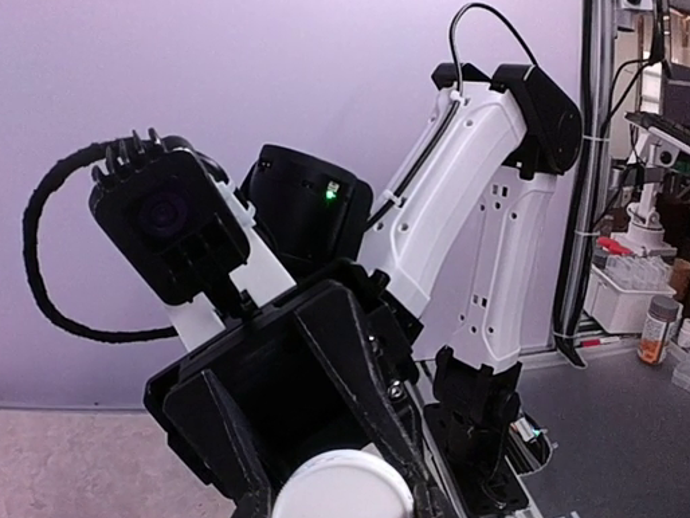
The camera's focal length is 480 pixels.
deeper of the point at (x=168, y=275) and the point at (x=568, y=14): point at (x=568, y=14)
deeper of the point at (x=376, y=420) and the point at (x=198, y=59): point at (x=198, y=59)
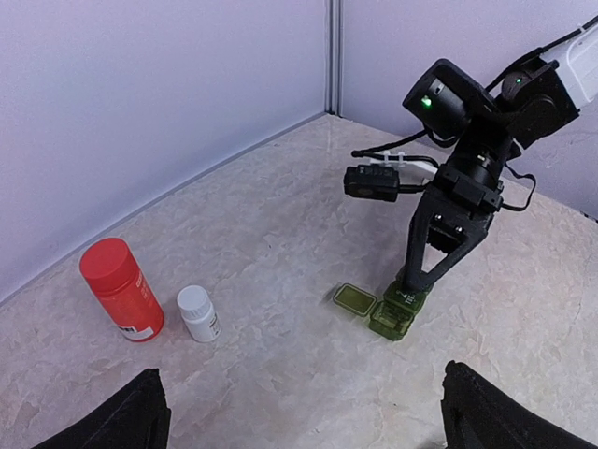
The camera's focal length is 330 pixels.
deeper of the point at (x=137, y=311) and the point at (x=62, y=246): point at (x=62, y=246)
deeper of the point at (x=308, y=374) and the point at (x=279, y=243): point at (x=279, y=243)
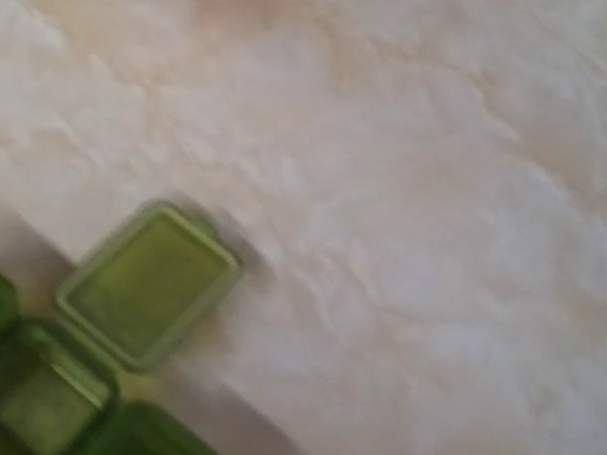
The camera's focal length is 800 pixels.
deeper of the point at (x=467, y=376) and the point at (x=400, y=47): point at (x=400, y=47)
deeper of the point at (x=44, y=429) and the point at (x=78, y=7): point at (x=78, y=7)
